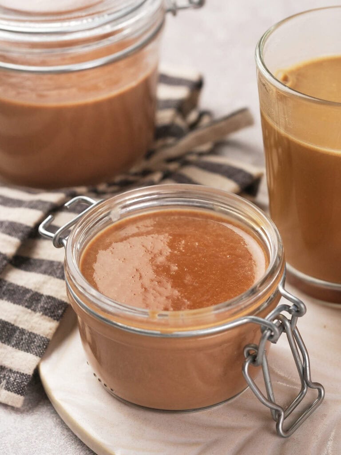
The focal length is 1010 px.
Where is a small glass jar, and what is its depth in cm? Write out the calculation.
Position in the image: (176, 337)
Endpoints: (67, 205), (303, 419)
Apparent span = √((303 - 67)² + (419 - 205)²) = 319 px
Real span ≈ 11.8 cm
Depth = focal length · real span / apparent span = 1010 · 11.8 / 319 = 37.4 cm
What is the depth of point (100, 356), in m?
0.39
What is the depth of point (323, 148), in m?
0.41
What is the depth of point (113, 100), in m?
0.50
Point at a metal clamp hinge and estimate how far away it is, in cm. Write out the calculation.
Position in the image: (299, 358)
Endpoints: (283, 277), (286, 436)
Apparent span = √((286 - 283)² + (436 - 277)²) = 159 px
Real span ≈ 5.9 cm
Depth = focal length · real span / apparent span = 1010 · 5.9 / 159 = 37.5 cm
